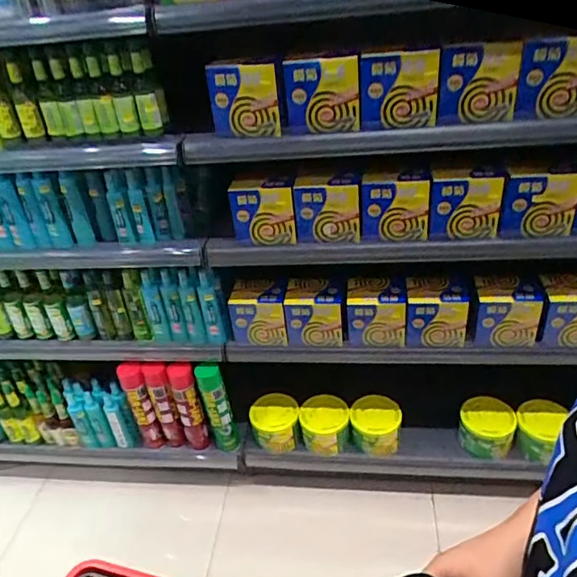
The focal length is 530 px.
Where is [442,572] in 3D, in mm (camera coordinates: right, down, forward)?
(132, 242, 448)

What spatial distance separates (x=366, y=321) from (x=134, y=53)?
2.413ft

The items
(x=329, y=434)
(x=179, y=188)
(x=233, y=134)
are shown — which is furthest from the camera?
(x=329, y=434)

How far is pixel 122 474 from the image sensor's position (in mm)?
1592

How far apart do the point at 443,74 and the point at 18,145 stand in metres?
0.85

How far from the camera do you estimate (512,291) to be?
1154 mm

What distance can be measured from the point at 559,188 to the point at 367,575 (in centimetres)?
101.7

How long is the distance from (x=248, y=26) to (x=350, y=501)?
48.79 inches

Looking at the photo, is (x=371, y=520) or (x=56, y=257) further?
(x=371, y=520)

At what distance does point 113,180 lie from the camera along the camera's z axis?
1116mm

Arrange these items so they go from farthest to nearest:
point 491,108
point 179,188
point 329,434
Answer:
point 329,434
point 179,188
point 491,108

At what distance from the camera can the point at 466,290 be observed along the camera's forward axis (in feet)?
3.87

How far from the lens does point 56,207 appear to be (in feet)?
3.83

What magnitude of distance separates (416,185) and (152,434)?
3.210ft

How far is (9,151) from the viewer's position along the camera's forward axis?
110.0 cm

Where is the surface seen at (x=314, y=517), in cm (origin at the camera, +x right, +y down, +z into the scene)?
(7.3, 63.7, 145.9)

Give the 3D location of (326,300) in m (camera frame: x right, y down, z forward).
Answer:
(0.088, 0.027, 1.210)

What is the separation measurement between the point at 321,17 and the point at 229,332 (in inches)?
28.78

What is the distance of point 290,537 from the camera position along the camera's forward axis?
4.654 feet

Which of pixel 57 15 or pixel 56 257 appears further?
pixel 56 257

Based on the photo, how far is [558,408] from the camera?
1362 mm

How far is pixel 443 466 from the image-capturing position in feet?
4.54

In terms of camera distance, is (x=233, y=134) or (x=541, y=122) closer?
(x=541, y=122)
